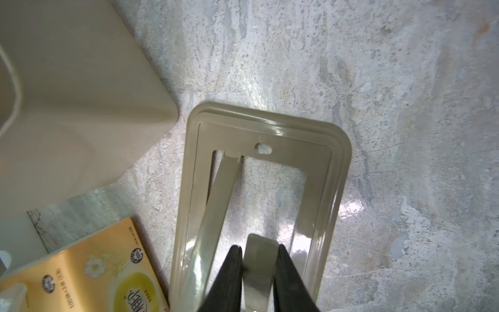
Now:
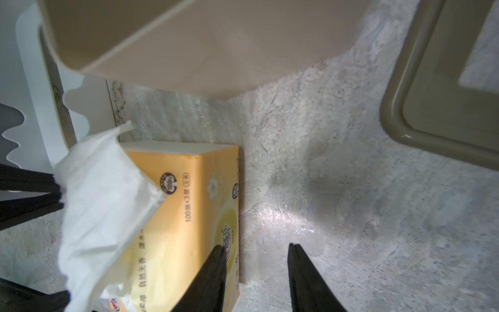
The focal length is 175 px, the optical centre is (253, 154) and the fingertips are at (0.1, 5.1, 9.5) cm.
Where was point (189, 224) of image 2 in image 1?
[74, 308]
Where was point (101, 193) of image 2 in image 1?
out of view
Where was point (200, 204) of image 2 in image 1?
[78, 288]
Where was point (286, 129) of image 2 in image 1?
[164, 188]
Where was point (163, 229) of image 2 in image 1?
out of view
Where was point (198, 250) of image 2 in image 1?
out of view
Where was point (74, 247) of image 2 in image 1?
out of view
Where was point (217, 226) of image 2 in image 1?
[114, 296]
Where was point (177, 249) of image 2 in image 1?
out of view
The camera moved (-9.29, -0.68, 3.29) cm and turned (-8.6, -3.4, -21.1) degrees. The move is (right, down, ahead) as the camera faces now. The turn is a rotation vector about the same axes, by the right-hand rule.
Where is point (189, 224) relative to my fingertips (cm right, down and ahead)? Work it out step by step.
Same point in image 1: (74, 308)
Lens distortion: small
Corrected for the turn = (74, 308) rotated by (8.6, 3.4, 21.1) degrees = (75, 200)
Shift in x = 75 - 189 = -114 px
Pixels from centre = 75 - 253 = -178 px
Depth = (focal length * move right - pixels from centre * move ahead) / shift = (175 * (-9.29) - (-178) * 3.29) / (-114) = (-1625.75 - (-585.62)) / (-114) = -1040.13 / (-114) = 9.1 cm
Right of the camera ≈ -3.3 cm
Down from the camera ≈ 3.4 cm
From the fingertips = (right, down, depth) - fingertips = (-3.3, 3.4, 9.1) - (0.1, 5.1, 9.5) = (-3.4, -1.7, -0.4) cm
Is that point where the fingertips would close? maybe
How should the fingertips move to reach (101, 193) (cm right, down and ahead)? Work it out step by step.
Same point in image 1: out of view, so can't triangulate
Estimated depth ≈ 8.3 cm
Right of the camera = (x - centre x) * depth / focal length = (101 - 253) * 8.3 / 175 = -7.2 cm
Down from the camera = (y - centre y) * depth / focal length = (193 - 154) * 8.3 / 175 = 1.8 cm
From the fingertips = (right, down, depth) - fingertips = (-7.2, 1.8, 8.3) - (0.1, 5.1, 9.5) = (-7.3, -3.3, -1.2) cm
Is that point where the fingertips would close? no
